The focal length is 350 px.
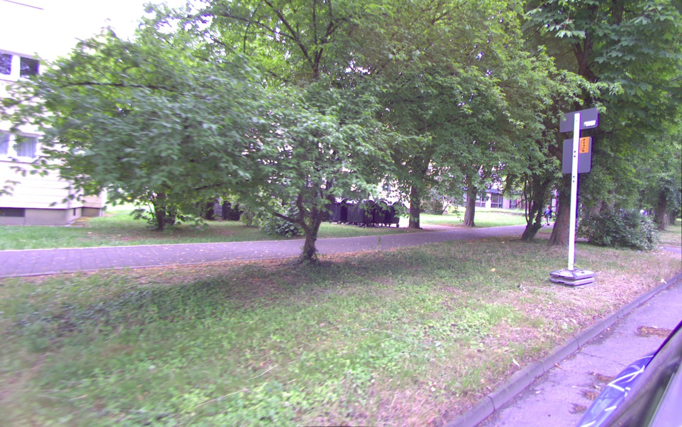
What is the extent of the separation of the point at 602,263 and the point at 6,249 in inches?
504

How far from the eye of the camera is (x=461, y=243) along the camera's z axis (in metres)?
11.8

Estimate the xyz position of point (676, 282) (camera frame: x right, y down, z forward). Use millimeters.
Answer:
(7332, 1519, 7600)

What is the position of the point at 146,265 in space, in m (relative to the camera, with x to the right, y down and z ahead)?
(-3.32, 0.95, 6.18)

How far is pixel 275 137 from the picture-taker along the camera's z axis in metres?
3.51

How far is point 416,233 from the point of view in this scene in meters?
15.0

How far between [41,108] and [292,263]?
15.0 feet

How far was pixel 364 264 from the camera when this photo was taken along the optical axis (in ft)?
23.9

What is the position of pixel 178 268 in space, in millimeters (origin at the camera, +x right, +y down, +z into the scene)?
(-2755, 999, 6169)

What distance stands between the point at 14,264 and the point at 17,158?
9.34 feet

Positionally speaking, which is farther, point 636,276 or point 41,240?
point 41,240

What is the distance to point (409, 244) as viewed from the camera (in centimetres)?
1024

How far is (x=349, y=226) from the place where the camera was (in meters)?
17.1

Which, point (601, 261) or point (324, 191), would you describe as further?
point (601, 261)

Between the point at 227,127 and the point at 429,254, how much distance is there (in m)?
6.53

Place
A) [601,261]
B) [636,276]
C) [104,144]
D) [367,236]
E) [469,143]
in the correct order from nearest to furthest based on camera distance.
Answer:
[104,144], [469,143], [636,276], [601,261], [367,236]

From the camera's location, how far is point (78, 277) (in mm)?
5225

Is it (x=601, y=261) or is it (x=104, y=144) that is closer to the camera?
(x=104, y=144)

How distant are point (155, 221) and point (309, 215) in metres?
8.44

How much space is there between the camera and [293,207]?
12941 millimetres

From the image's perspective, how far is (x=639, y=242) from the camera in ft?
41.3

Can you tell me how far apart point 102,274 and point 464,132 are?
20.5ft

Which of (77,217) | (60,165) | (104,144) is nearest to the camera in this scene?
(104,144)
